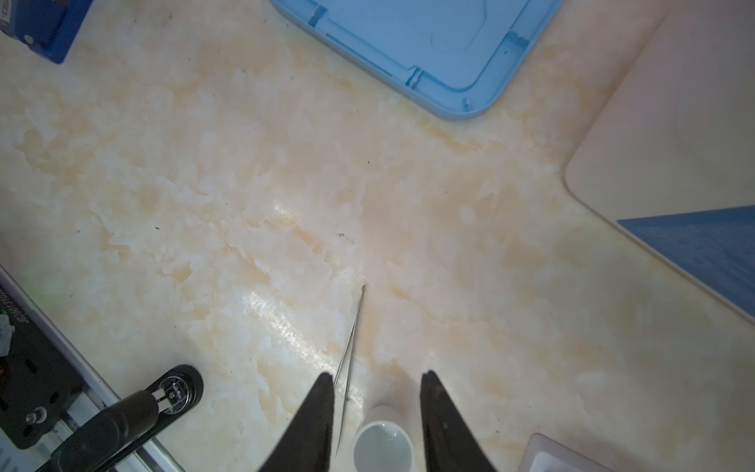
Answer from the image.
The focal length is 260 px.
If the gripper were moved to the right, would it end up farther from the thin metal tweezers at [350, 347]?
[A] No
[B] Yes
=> [B] Yes
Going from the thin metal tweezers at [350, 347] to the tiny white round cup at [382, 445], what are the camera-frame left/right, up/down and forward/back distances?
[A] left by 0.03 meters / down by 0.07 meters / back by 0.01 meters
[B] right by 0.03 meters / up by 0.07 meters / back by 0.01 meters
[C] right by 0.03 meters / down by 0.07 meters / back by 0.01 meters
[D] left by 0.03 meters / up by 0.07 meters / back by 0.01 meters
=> [C] right by 0.03 meters / down by 0.07 meters / back by 0.01 meters
